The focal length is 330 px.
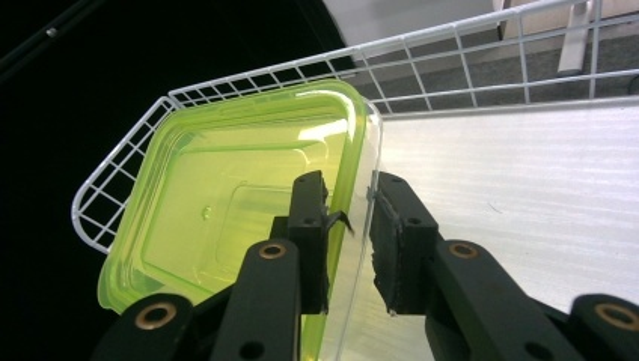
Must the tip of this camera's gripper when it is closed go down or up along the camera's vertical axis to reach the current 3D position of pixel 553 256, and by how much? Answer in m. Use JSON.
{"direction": "down", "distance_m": 0.019}

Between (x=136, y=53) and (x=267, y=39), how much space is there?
1.780 ft

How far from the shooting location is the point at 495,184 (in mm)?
146

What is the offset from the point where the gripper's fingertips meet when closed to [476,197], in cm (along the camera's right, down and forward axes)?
(6.3, -0.1, 3.4)

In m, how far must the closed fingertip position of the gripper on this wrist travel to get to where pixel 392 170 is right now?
0.079

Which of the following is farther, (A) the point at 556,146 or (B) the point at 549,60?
(B) the point at 549,60

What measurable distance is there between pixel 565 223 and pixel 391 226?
87 mm

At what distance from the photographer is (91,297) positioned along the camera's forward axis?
1.077m

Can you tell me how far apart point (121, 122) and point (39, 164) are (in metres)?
0.252

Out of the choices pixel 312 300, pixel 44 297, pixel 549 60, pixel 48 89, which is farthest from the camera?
pixel 549 60

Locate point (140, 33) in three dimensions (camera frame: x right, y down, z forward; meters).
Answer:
(-0.582, -0.485, 1.065)

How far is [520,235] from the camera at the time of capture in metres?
0.128

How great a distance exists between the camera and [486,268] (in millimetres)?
64

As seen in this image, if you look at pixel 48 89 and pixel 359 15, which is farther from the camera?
pixel 359 15

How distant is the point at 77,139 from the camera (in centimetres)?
98.7

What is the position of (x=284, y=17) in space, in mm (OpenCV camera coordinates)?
(-151, -730, 1446)

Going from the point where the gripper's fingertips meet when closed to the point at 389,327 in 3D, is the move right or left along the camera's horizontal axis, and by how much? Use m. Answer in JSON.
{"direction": "right", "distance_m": 0.020}

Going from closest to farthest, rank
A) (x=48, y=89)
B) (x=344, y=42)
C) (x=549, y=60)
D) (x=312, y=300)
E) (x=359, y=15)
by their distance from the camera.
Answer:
(x=312, y=300) < (x=48, y=89) < (x=549, y=60) < (x=359, y=15) < (x=344, y=42)

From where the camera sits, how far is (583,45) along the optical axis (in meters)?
1.180

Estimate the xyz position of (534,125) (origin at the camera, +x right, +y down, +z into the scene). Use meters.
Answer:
(0.102, -0.026, 0.154)

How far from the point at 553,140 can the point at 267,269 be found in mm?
144

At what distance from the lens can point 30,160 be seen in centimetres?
91.0

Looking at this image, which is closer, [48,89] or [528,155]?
[528,155]

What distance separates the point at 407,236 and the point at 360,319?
0.219ft

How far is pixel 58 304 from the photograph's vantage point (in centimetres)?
101.1

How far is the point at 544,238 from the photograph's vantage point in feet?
0.405

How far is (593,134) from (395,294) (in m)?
0.124
